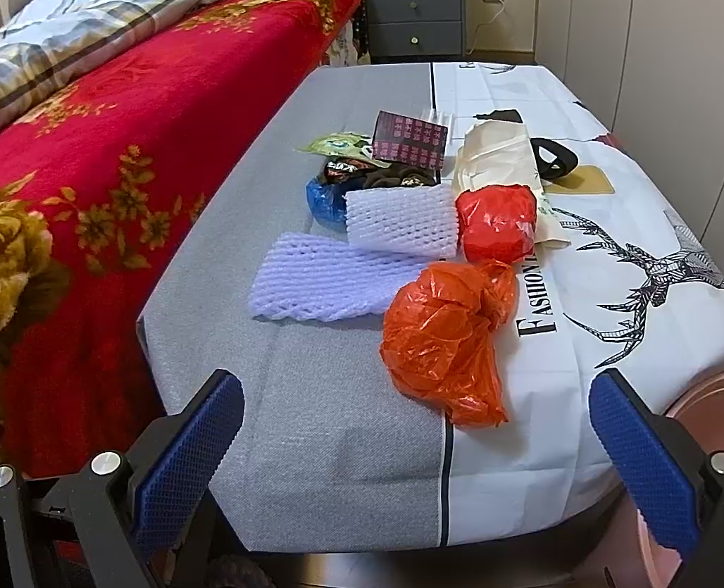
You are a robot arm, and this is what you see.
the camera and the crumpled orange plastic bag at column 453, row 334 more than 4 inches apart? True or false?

True.

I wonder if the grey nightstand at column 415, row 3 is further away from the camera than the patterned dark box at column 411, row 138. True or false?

True.

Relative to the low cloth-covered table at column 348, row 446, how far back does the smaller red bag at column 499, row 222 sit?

2.6 inches.

